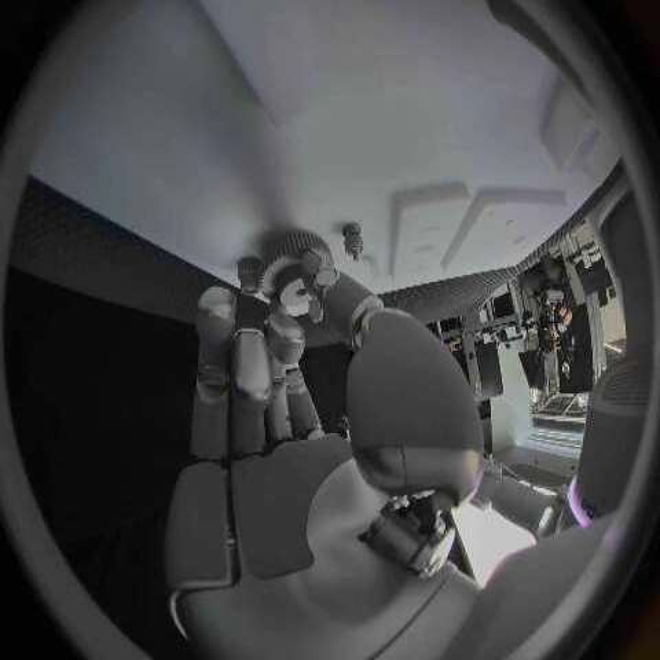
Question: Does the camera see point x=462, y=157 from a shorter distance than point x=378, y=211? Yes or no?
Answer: Yes

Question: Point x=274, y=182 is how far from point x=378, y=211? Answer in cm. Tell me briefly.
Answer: Roughly 7 centimeters.

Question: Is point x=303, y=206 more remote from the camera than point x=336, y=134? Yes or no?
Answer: Yes

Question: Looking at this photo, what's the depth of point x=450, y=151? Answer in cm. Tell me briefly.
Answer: Close to 7 centimeters.

